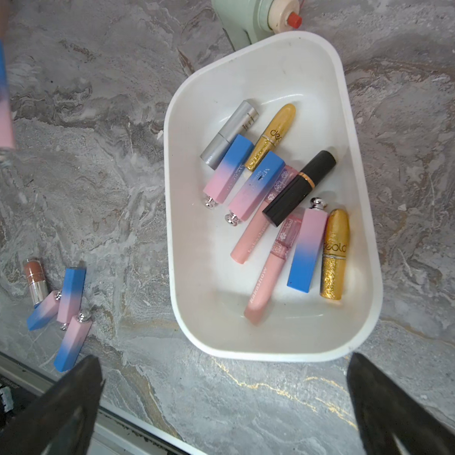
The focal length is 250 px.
Relative to where the hand is now, is the white storage box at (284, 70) left or right?
Right.
what's the side-to-side gap from the fingers to the gloss tube at (244, 116)
(Unit: cm)
Right by 1.6 centimetres.
Is the white storage box still farther away than 10 centimetres along the line the tool tip is pointing?
Yes.
How far must I push the gripper forward so the fingertips line up with the gloss tube at (244, 116) in cm?
23.1 centimetres.
